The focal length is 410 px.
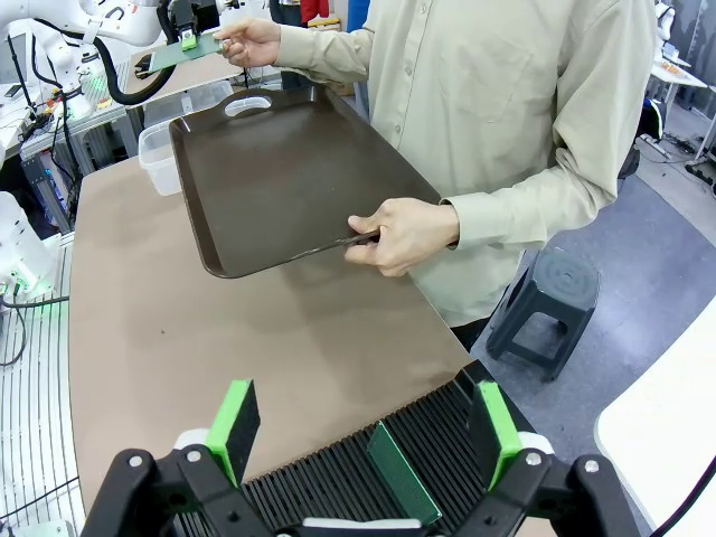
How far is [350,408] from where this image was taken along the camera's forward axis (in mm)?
514

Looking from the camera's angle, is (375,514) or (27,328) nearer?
(375,514)

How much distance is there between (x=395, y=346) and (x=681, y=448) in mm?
509

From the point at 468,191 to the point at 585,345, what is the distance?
136.7cm

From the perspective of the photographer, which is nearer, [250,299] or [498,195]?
[498,195]

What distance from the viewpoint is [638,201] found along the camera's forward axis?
2.285m

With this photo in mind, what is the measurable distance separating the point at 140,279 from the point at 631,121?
2.681 feet

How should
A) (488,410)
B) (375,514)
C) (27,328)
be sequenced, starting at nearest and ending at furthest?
(488,410) → (375,514) → (27,328)

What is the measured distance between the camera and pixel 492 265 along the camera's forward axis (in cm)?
66.1

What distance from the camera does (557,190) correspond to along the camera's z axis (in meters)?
0.460

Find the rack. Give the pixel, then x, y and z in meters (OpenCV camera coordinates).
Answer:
[448, 431], at (0.115, 0.192, 0.476)

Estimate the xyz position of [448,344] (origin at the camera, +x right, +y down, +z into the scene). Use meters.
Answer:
(0.135, 0.095, 0.583)

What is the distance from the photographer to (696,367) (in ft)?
1.753

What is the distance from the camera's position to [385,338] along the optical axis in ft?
1.932

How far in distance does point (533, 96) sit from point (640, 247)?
2.138m

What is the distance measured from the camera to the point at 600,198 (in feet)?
1.518

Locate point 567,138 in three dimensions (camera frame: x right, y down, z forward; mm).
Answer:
(270, -184, 444)

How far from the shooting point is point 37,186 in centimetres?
152.1
